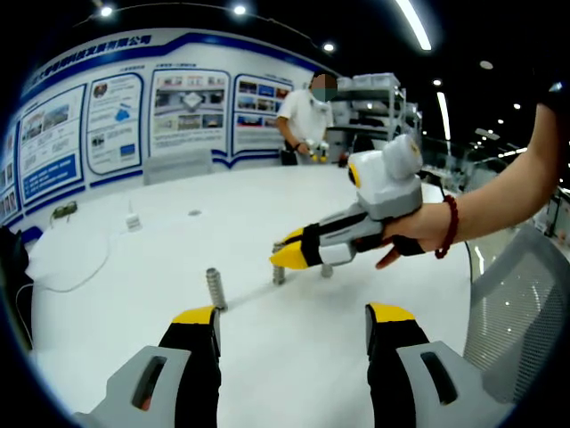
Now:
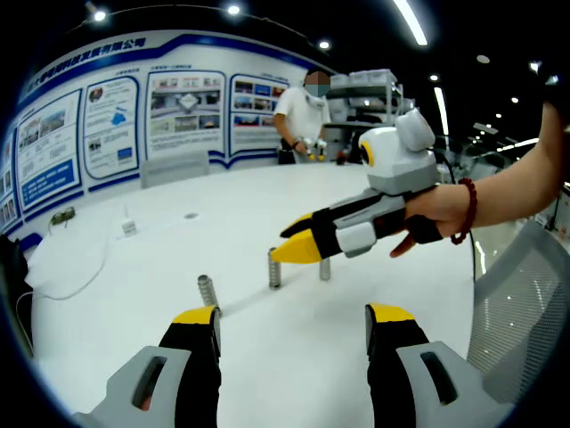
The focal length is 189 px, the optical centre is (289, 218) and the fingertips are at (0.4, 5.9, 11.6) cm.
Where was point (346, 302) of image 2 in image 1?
[346, 300]
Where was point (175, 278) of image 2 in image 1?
[178, 275]
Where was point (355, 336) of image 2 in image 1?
[355, 332]
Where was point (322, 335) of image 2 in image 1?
[323, 331]
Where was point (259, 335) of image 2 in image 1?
[262, 329]
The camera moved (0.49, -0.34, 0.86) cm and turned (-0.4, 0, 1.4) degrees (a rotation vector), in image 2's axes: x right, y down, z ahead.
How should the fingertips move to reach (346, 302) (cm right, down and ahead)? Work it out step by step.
Same point in image 1: (346, 300)
Lens distortion: small
Corrected for the turn = (346, 300) rotated by (0.4, 0, -1.4) degrees = (348, 297)
Disparity in y = 297 − 302 = -5 px, too small to triangulate
Depth ≈ 21.0 cm
Right of the camera ≈ 7.1 cm
Down from the camera ≈ 10.4 cm
From the fingertips = (right, down, depth) − fingertips = (7.1, 10.4, 21.0) − (0.4, 5.9, 11.6) = (6.7, 4.5, 9.4) cm
Would the fingertips close on that exact spot? no
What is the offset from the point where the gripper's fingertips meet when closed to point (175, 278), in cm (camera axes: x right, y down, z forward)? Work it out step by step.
Same point in image 1: (178, 275)
Lens distortion: too large to triangulate
Depth ≈ 23.4 cm
Right of the camera ≈ -16.8 cm
Down from the camera ≈ 8.9 cm
From the fingertips = (right, down, depth) − fingertips = (-16.8, 8.9, 23.4) − (0.4, 5.9, 11.6) = (-17.2, 3.0, 11.8) cm
Would the fingertips close on that exact spot? no
